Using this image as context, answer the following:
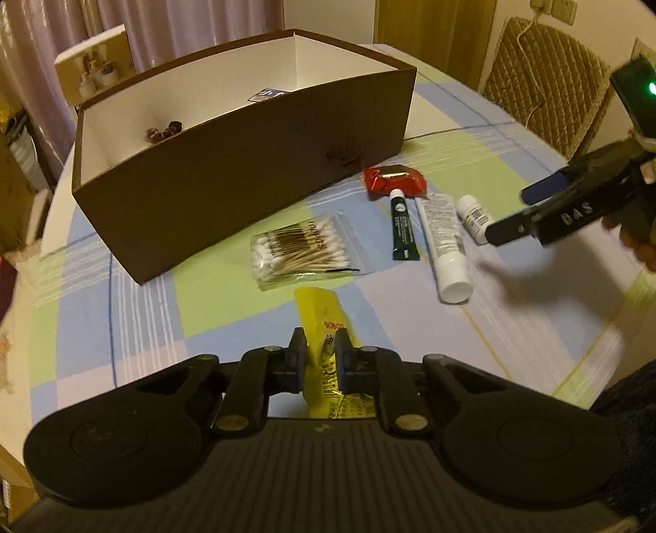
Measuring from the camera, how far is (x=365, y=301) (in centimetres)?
23.9

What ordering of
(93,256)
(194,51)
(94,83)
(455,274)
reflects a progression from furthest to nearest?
1. (194,51)
2. (94,83)
3. (93,256)
4. (455,274)

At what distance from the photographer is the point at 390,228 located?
28.6 cm

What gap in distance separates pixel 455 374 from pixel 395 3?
90.5 centimetres

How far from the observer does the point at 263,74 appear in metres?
0.41

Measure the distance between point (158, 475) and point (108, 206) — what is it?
0.20 metres

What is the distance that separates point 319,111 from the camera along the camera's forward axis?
0.24 m

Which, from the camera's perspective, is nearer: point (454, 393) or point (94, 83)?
point (454, 393)

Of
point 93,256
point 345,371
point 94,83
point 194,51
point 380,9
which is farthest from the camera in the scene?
point 194,51

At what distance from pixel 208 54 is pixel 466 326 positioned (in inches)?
17.86

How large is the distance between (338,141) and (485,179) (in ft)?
0.65

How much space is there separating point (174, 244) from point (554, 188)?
36.0 cm

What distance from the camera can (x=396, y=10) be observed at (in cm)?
61.1

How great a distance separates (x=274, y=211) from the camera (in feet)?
0.98

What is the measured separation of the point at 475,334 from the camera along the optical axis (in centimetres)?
21.8

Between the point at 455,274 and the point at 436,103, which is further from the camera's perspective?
the point at 436,103

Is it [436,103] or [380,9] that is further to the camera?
[380,9]

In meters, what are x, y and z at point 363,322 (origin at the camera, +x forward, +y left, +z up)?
(0.228, -0.031, -0.047)

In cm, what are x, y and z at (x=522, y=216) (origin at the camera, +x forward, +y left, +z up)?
(17.8, -14.0, 3.1)

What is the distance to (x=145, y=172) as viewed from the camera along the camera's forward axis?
183 mm

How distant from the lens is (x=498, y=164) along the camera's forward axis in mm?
359

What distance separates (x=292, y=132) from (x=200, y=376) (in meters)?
0.22

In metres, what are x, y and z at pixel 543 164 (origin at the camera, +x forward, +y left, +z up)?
(0.369, -0.347, 0.151)
